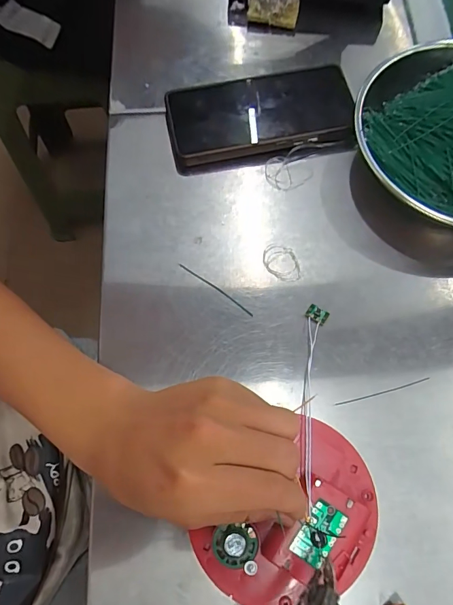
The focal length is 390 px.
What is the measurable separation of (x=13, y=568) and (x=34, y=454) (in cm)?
8.5

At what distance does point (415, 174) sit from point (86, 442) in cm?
32.7

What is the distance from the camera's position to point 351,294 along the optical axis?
0.31 m

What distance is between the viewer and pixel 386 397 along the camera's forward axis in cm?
27.3

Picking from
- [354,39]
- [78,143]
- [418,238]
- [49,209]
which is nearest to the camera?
[418,238]

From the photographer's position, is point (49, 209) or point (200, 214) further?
point (49, 209)

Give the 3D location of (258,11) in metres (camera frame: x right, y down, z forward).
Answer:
(0.037, -0.284, 0.449)

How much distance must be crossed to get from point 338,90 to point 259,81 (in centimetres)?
7.3

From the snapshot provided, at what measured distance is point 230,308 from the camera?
0.31 m

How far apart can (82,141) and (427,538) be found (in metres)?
1.58

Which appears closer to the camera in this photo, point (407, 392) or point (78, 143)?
point (407, 392)

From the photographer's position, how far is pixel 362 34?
1.585 ft

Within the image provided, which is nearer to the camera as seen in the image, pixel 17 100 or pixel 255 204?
pixel 255 204

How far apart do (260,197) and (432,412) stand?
223mm

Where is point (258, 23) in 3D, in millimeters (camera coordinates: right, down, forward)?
(37, -276, 452)

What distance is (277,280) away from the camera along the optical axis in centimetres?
32.0

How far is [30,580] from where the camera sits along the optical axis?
0.29 meters

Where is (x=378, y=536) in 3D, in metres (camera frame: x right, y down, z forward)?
(0.101, 0.154, 0.230)

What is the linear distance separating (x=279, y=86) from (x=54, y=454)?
381mm

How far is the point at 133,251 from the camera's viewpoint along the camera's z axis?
1.110 feet

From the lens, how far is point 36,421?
0.798 feet

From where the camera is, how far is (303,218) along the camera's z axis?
0.34 m

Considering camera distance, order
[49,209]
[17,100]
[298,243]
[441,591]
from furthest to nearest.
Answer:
[49,209]
[17,100]
[298,243]
[441,591]
